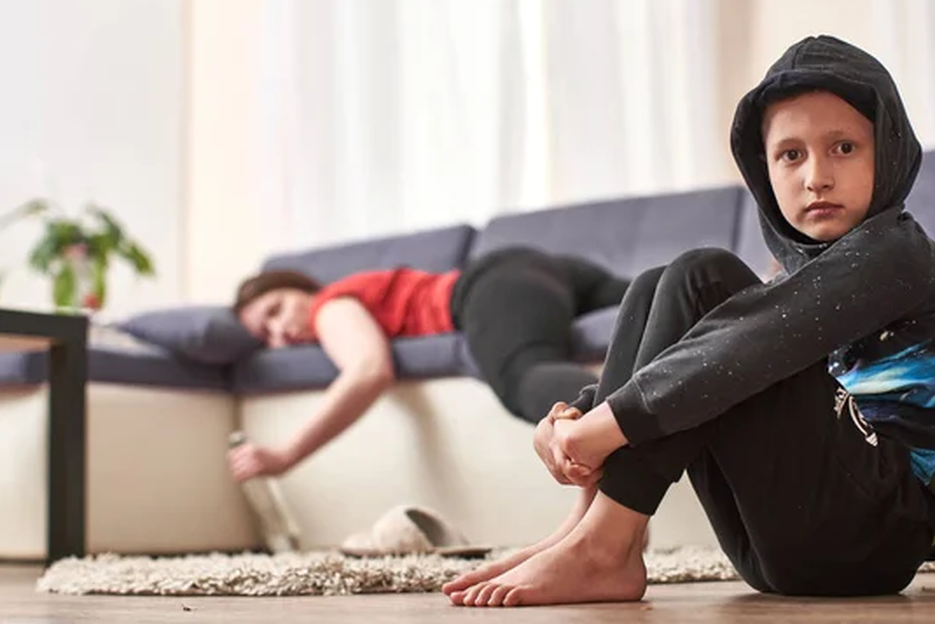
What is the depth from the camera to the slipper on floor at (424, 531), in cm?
235.5
